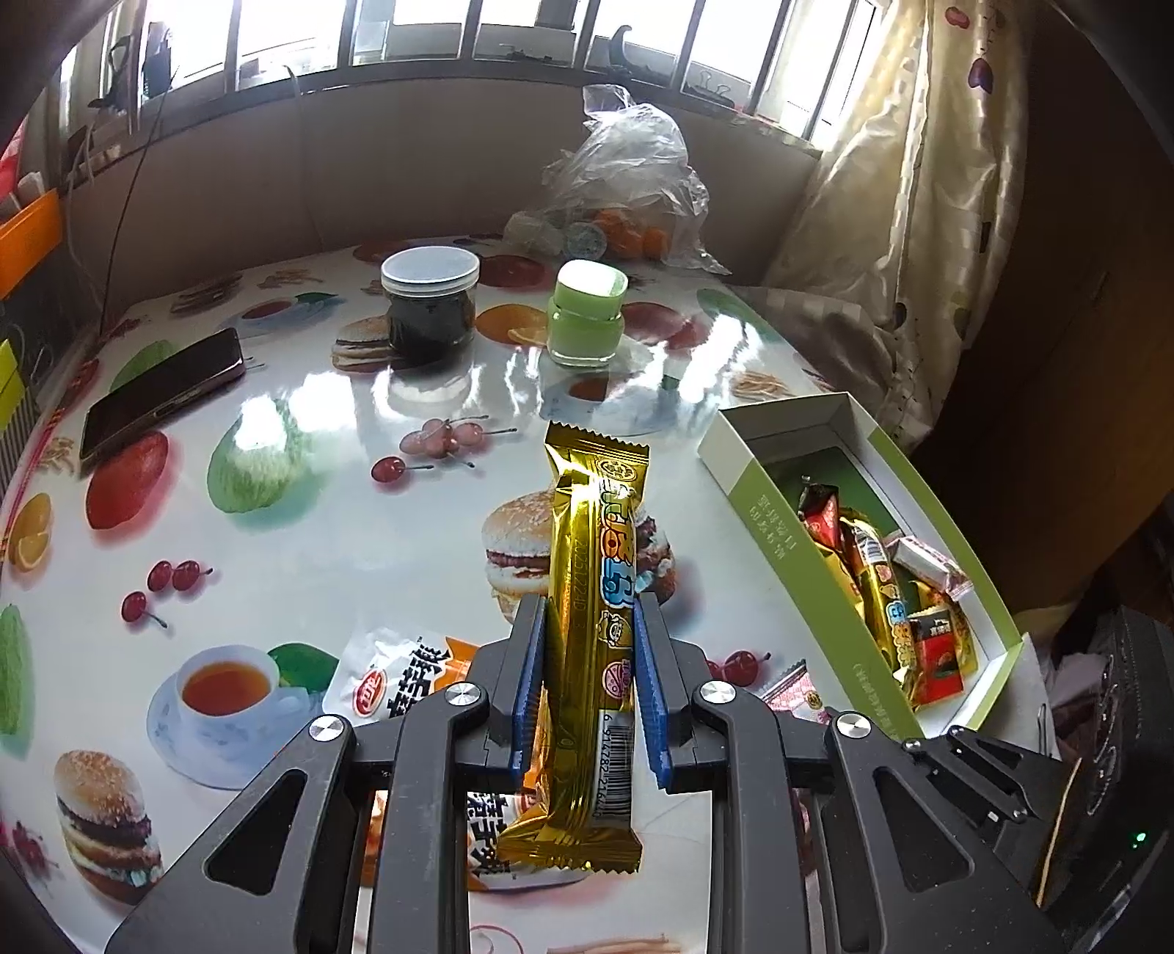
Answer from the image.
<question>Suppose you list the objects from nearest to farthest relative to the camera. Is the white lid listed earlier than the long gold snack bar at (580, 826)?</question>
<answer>No</answer>
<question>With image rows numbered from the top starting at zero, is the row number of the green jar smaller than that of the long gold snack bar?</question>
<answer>Yes</answer>
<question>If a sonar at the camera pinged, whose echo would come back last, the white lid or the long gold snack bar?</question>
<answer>The white lid</answer>
